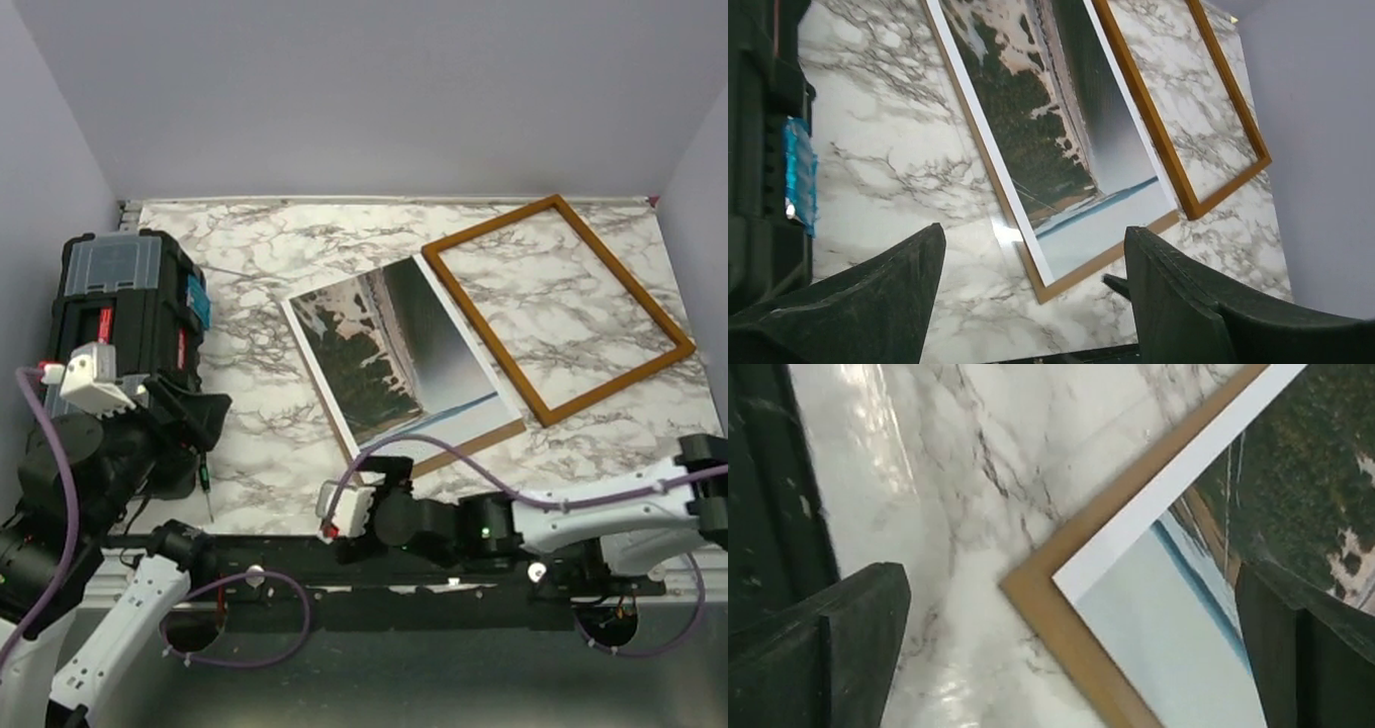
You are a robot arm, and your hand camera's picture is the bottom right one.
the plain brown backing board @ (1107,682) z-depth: 26.3 centimeters
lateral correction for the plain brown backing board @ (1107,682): 1.1 centimeters to the right
